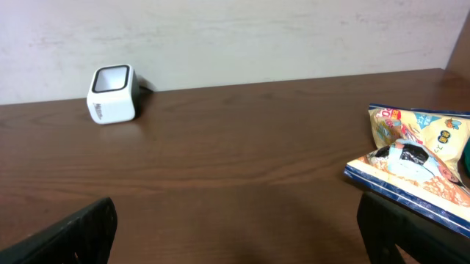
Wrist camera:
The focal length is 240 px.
- L/R of the packet located at (407, 171) w.r.t. gripper: Right.
- fingers to the packet located at (407, 171) forward along the approach axis: 142 mm.
